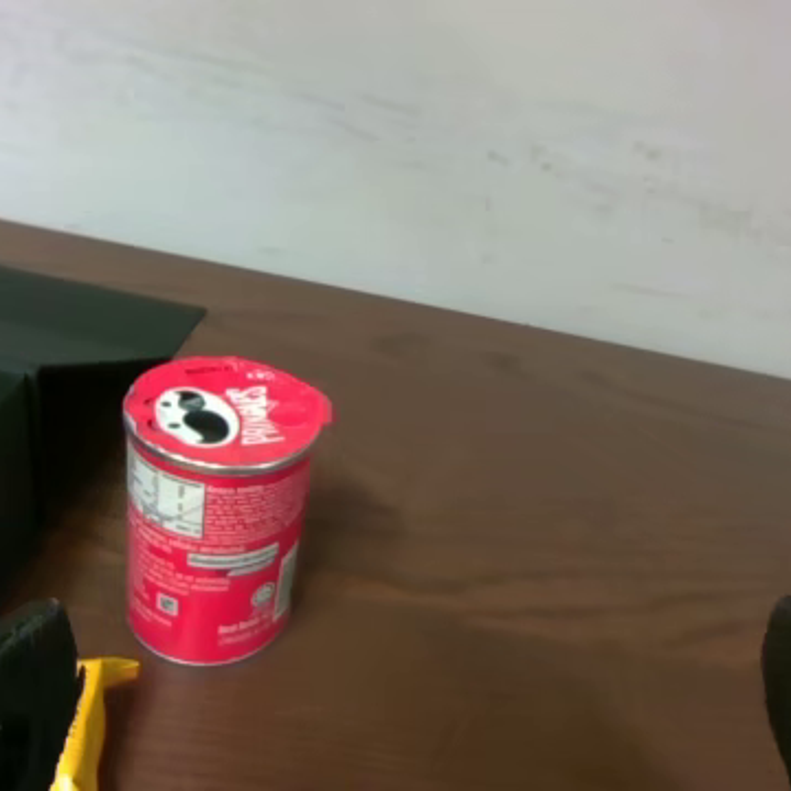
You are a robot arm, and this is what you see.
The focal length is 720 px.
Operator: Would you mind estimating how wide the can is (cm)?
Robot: 6.1 cm
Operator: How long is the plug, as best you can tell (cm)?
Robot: I don't see a plug.
